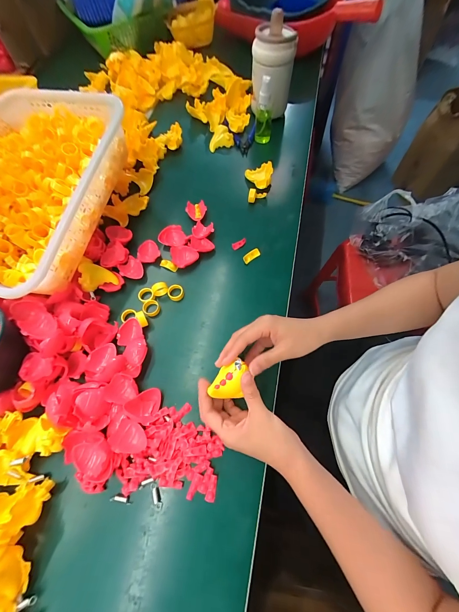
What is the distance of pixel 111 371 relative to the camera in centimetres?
37.1

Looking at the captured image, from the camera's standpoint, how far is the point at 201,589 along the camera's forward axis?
28.1cm

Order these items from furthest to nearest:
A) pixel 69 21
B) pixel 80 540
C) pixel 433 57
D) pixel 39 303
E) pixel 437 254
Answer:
1. pixel 433 57
2. pixel 69 21
3. pixel 437 254
4. pixel 39 303
5. pixel 80 540

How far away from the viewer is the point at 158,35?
740 mm

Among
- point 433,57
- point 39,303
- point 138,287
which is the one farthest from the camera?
point 433,57

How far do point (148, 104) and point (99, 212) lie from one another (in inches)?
16.53

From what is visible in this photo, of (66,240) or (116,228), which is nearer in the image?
(66,240)

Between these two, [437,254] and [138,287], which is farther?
[437,254]

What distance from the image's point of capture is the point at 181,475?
13.18 inches

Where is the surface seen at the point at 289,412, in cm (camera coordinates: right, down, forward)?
(11.4, 20.4, 50.1)

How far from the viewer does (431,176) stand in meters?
1.246

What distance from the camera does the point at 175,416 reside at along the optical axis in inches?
14.31

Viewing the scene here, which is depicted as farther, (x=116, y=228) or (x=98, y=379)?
(x=116, y=228)

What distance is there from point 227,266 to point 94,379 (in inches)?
10.62

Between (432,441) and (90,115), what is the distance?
2.131 feet

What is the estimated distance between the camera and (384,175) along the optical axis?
148.6 cm

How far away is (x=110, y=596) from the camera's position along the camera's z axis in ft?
0.977

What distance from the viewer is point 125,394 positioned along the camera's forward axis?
366 millimetres

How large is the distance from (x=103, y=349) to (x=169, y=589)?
294 millimetres

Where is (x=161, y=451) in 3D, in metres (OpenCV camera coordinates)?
(-0.088, 0.189, 0.342)

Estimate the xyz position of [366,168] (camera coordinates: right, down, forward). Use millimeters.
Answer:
(747, -747, 1426)

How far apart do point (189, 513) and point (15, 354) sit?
332 millimetres

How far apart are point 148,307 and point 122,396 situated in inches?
5.76
